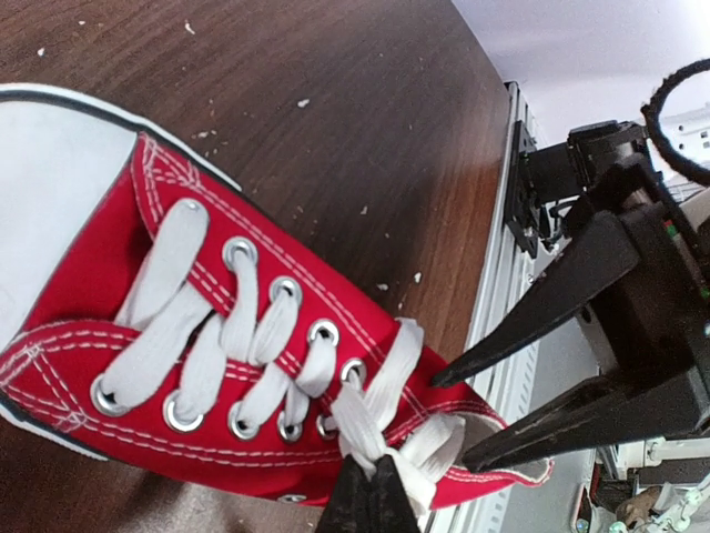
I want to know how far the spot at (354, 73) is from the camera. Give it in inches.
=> About 8.1 inches.
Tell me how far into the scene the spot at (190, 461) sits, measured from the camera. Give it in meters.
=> About 0.073 meters.
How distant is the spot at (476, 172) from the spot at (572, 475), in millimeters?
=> About 456 millimeters.
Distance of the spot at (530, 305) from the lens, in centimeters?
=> About 10.4 centimeters.
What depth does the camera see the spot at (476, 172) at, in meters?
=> About 0.311 meters.
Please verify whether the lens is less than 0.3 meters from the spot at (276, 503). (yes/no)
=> Yes.
